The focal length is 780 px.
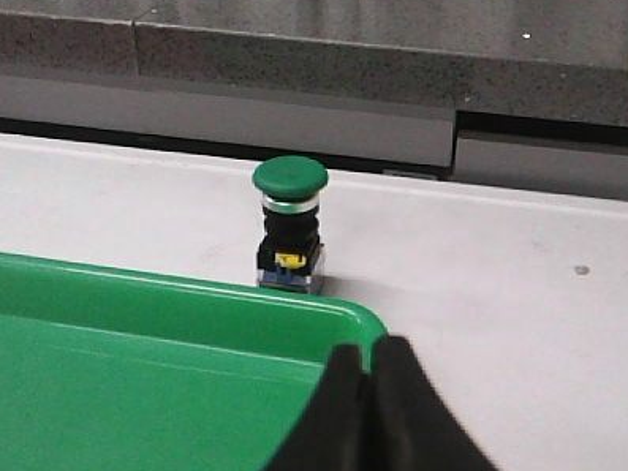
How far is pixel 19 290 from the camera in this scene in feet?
1.359

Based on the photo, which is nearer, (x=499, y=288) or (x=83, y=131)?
(x=499, y=288)

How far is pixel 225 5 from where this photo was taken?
0.577m

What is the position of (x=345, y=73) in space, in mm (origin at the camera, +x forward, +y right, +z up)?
(514, 21, 108)

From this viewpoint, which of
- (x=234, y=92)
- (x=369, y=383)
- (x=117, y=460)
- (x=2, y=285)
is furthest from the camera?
(x=234, y=92)

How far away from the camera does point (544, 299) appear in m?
0.430

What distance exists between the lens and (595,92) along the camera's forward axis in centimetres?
48.0

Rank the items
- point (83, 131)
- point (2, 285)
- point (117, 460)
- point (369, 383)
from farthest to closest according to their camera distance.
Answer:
point (83, 131) > point (2, 285) > point (117, 460) > point (369, 383)

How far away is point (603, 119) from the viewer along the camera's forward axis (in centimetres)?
48.7

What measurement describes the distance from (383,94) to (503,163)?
0.327ft

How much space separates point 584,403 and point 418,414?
0.301 metres

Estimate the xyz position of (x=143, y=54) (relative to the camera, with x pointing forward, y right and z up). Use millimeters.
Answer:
(541, -118, 125)

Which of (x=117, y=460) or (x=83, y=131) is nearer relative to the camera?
(x=117, y=460)

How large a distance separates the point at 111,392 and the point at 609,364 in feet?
0.787

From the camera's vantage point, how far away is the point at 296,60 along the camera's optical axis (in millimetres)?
518

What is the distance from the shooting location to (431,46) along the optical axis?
1.644ft

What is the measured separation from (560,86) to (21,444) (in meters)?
0.361

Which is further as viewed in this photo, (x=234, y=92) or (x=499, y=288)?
(x=234, y=92)

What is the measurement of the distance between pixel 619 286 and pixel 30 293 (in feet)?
1.049

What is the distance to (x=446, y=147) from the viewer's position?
0.544 metres

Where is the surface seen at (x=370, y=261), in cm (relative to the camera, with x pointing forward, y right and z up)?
(46.3, 3.4, -1.5)

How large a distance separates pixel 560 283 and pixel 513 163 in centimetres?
12.1

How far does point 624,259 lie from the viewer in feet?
1.519
